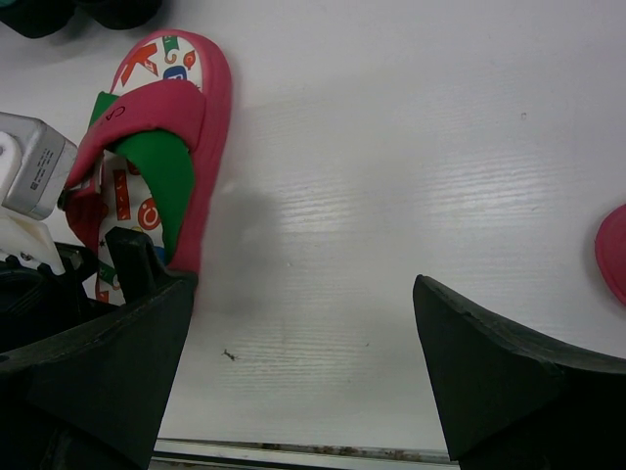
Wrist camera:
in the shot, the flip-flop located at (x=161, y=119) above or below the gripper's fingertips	above
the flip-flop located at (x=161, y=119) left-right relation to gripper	left
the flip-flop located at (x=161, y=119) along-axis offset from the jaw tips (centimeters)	15
